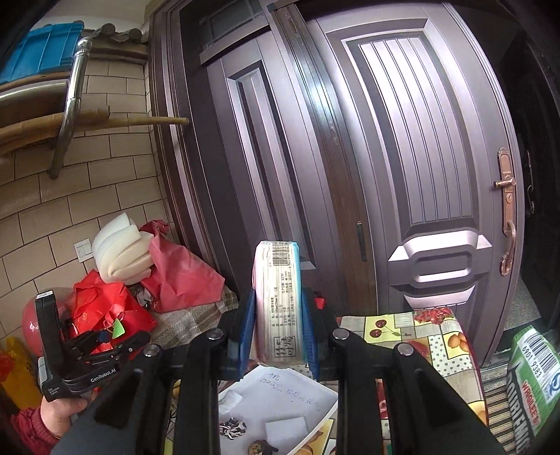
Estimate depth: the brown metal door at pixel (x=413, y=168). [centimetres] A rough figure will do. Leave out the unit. 68
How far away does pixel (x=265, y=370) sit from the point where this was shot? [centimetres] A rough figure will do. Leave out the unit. 54
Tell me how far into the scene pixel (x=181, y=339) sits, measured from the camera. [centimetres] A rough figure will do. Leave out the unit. 69
